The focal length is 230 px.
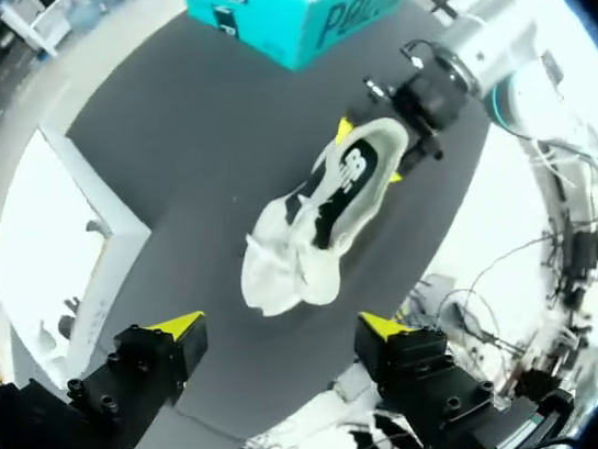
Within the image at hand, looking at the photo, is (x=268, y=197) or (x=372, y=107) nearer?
(x=268, y=197)

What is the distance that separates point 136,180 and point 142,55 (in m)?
0.266

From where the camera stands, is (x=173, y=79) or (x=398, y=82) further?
(x=398, y=82)

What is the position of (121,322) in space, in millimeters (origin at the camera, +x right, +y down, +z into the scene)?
(-298, 166, 281)

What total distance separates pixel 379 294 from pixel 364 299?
0.027 m

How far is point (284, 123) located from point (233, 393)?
0.455m

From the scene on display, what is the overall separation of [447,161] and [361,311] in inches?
12.79

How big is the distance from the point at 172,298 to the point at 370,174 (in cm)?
33.9

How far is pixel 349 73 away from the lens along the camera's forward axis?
342 millimetres

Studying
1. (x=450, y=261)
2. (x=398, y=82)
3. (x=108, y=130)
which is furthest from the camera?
(x=450, y=261)

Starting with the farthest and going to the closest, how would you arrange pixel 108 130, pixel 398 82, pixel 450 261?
pixel 450 261 > pixel 398 82 > pixel 108 130

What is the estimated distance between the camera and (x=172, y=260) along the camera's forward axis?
0.299m

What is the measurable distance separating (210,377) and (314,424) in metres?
1.369

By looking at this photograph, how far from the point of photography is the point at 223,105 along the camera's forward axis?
30.9cm

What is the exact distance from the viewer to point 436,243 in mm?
372

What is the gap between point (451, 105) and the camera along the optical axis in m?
0.181

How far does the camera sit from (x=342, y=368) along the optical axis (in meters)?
0.345

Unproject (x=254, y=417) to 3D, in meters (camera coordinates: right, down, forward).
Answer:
(-0.077, 0.364, 0.319)

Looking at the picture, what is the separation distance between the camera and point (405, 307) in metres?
1.058

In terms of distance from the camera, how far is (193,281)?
30.4 centimetres

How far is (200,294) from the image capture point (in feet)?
1.004

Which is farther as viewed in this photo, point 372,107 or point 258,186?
point 372,107

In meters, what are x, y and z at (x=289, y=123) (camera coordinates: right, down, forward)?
(-0.013, -0.152, 0.325)
